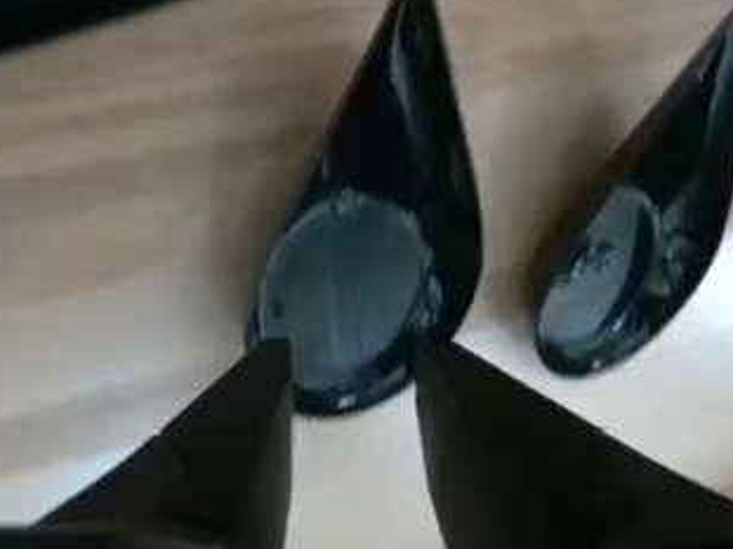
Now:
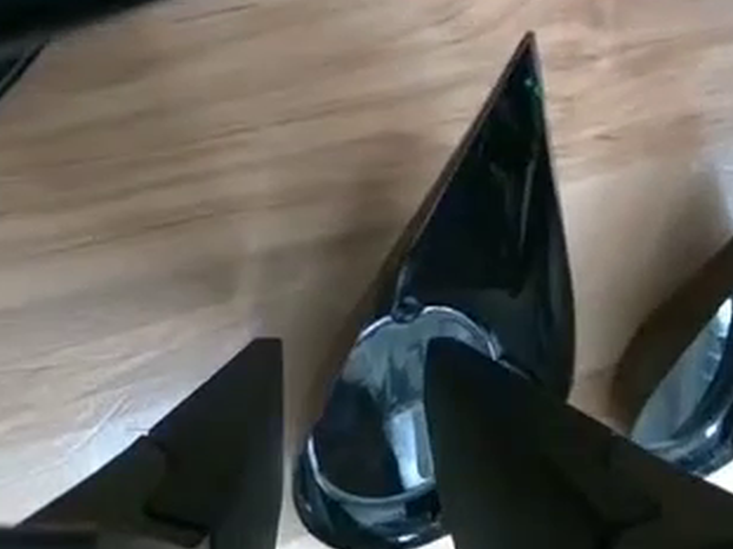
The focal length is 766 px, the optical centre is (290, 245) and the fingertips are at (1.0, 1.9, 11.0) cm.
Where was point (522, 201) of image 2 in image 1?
[422, 95]
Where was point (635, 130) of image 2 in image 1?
[534, 52]
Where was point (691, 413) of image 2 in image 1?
[599, 310]
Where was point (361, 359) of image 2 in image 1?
[293, 231]
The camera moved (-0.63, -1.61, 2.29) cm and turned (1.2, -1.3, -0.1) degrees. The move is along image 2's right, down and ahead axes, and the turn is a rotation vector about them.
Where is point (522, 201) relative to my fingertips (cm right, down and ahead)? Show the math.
Match in image 1: (422, 95)
Lens distortion: small
With the camera's turn undone = (422, 95) rotated by (-1.2, 1.3, 0.1) degrees = (440, 111)
Shift in y = 111 - 201 = -90 px
Pixels from centre = 111 - 245 = -134 px
Depth = (focal length * move down - pixels from centre * move ahead) / shift = (766 * (-1.61) - (-134) * 2.29) / (-90) = (-1233.26 - (-306.86)) / (-90) = -926.4 / (-90) = 10.3 cm
Right of the camera = (x - centre x) * depth / focal length = (522 - 290) * 10.3 / 766 = 3.1 cm
Down from the camera = (y - centre y) * depth / focal length = (201 - 245) * 10.3 / 766 = -0.6 cm
Offset = (right, down, depth) - fingertips = (3.1, -0.6, 10.3) - (1.0, 1.9, 11.0) = (2.1, -2.5, -0.7) cm
Is that point where the fingertips would close? no
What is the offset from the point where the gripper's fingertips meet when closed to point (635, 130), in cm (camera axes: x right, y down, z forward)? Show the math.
Match in image 1: (534, 52)
Lens distortion: small
With the camera's turn undone = (534, 52) rotated by (-1.2, 1.3, 0.1) degrees = (552, 68)
Shift in x = 552 - 635 = -83 px
Pixels from centre = 552 - 290 = 262 px
Depth = (focal length * move right - pixels from centre * move ahead) / shift = (766 * (-0.63) - 262 * 2.29) / (-83) = (-482.58 - 599.98) / (-83) = -1082.56 / (-83) = 13.0 cm
Right of the camera = (x - centre x) * depth / focal length = (635 - 290) * 13.0 / 766 = 5.9 cm
Down from the camera = (y - centre y) * depth / focal length = (130 - 245) * 13.0 / 766 = -2.0 cm
Offset = (right, down, depth) - fingertips = (5.9, -2.0, 13.0) - (1.0, 1.9, 11.0) = (4.9, -3.9, 2.0) cm
Is that point where the fingertips would close? no
